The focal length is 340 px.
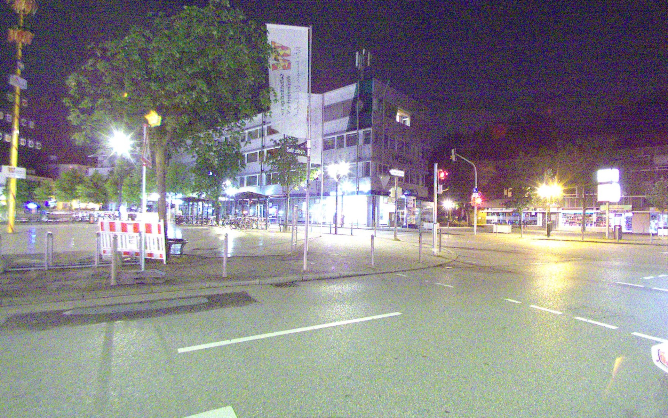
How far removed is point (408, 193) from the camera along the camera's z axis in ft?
124

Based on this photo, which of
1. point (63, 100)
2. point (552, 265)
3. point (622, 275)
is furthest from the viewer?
point (552, 265)

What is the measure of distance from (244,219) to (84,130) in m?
16.6

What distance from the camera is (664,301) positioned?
614 centimetres

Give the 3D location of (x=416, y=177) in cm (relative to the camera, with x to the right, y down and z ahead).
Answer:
(1100, -452, 4695)

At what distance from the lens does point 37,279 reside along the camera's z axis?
6.51m

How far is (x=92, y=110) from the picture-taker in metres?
7.91

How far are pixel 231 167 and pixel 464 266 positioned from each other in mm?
24175

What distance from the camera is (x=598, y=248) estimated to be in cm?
1681

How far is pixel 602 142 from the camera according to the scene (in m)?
38.4

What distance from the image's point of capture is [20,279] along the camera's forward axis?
6.55m

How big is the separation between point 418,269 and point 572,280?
3473 mm

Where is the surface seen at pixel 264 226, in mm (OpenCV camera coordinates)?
(-5335, 1087, 25286)

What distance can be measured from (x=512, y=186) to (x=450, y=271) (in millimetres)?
48988

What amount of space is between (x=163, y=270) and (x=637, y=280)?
10.9 m

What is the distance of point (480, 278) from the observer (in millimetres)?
8031

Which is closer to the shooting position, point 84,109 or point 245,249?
point 84,109

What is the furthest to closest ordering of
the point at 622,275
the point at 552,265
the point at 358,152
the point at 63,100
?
the point at 358,152
the point at 552,265
the point at 622,275
the point at 63,100

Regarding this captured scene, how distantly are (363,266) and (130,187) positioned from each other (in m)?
55.1

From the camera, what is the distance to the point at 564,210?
47968 mm

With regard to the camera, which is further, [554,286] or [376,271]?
[376,271]

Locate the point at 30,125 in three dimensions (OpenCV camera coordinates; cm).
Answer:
(-1750, -470, 1959)

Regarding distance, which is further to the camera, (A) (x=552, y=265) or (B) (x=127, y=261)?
(A) (x=552, y=265)
